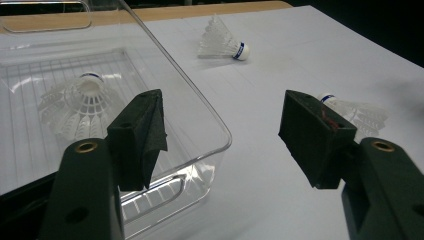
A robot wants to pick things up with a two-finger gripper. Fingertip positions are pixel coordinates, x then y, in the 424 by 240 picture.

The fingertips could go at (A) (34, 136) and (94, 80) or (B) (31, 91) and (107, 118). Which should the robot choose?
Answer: A

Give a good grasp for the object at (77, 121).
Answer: [[25, 115], [118, 93]]

